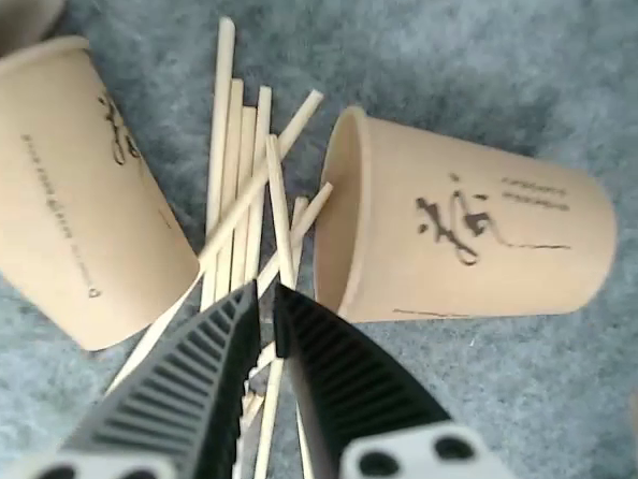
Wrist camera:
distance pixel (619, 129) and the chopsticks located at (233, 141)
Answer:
Approximately 15.1 centimeters
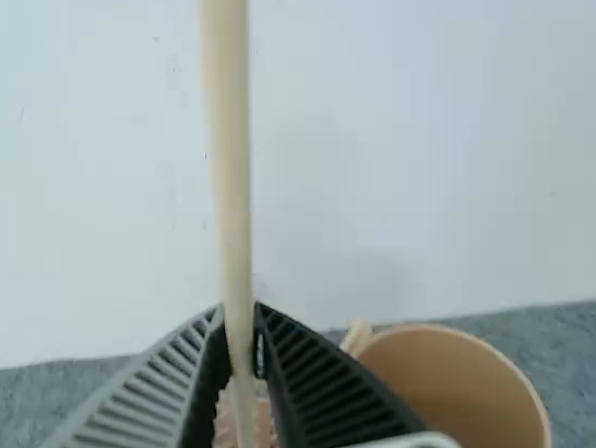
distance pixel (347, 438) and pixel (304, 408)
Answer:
Approximately 1.0 centimeters
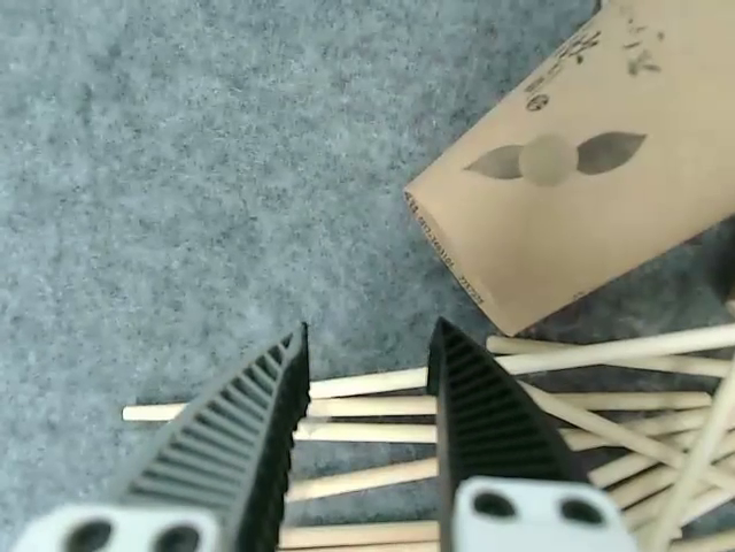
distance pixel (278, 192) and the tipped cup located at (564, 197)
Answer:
Approximately 8.1 centimeters
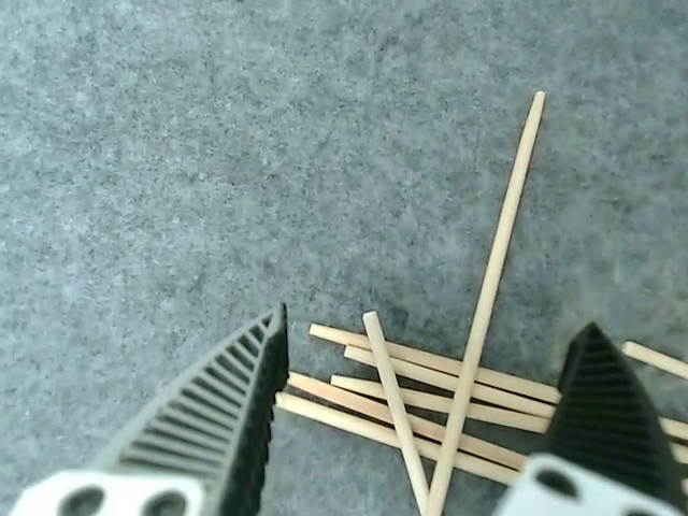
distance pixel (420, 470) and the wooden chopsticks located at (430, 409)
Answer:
Approximately 2.0 centimeters
